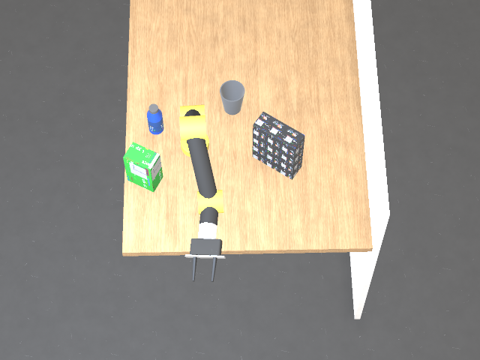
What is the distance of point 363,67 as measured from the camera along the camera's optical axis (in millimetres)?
3525

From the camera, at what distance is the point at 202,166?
3200 millimetres

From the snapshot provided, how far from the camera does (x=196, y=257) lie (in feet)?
10.554

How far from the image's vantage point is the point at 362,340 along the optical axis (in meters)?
3.874

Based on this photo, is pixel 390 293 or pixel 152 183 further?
pixel 390 293

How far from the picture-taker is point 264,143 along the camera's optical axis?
338.5 centimetres

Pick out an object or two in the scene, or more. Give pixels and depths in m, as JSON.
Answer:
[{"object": "box", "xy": [143, 166], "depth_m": 3.321}, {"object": "cup", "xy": [232, 96], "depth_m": 3.584}]

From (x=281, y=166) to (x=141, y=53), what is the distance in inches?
25.55

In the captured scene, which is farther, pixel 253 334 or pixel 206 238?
pixel 253 334

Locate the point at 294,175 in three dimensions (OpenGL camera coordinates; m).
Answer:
(0.172, 0.013, -3.471)

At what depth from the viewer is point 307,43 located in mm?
3709

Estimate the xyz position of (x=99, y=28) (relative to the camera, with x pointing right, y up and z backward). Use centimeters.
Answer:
(-57.3, 61.6, -447.4)

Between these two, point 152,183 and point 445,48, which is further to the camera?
point 445,48

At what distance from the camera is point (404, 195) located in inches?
162.67

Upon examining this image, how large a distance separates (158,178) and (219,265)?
0.674m

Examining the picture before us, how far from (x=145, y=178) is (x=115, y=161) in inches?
32.87

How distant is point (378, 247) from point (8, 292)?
4.636ft

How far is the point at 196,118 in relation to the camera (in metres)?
3.163
